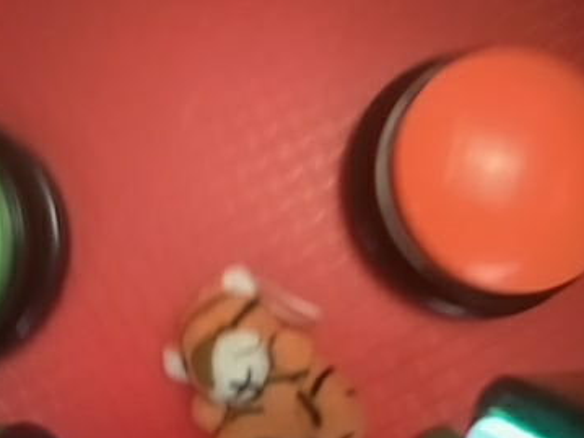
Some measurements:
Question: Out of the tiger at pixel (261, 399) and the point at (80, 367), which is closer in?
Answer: the tiger at pixel (261, 399)

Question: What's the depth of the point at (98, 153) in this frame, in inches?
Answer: about 7.1 in

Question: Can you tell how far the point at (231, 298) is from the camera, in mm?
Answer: about 161 mm

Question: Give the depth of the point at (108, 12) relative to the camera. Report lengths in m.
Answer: about 0.189 m

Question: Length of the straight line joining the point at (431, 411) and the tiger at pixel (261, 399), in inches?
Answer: about 2.6 in

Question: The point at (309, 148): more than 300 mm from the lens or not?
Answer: nope

